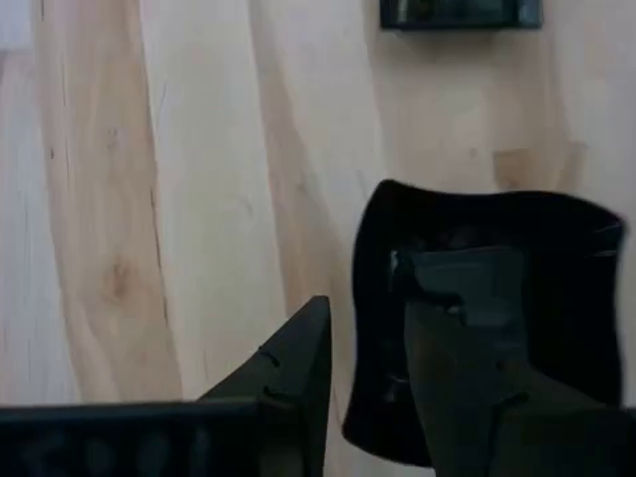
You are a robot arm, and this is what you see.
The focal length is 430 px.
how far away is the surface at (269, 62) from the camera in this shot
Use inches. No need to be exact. 7
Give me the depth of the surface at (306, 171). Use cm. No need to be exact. 17
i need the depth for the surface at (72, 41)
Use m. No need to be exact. 0.17
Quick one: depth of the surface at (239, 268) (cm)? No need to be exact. 17
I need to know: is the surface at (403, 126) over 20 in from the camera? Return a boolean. false
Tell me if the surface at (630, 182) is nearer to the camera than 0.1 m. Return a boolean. false
